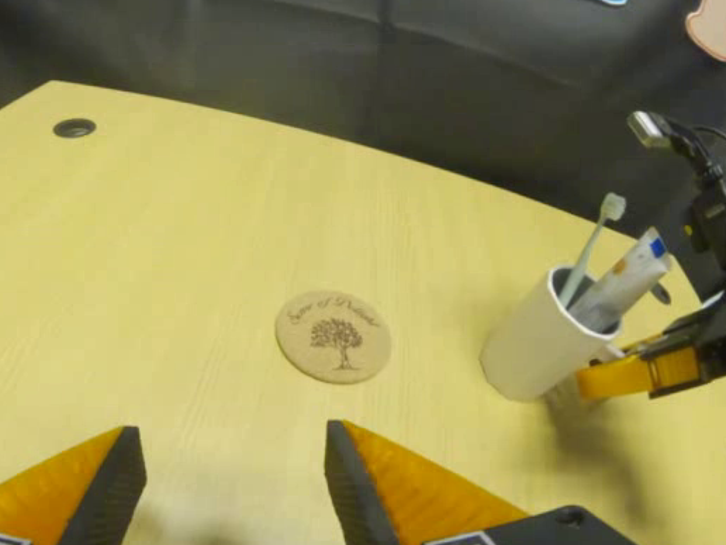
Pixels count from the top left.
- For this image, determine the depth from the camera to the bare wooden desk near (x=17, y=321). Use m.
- 0.267m
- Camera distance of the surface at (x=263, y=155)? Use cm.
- 56.8cm
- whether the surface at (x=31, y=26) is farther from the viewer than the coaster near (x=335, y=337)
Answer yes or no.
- Yes
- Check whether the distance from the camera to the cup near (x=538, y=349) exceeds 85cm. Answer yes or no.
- No
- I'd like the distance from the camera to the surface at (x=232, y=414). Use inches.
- 11.5in
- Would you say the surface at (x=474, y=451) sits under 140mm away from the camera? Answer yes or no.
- No
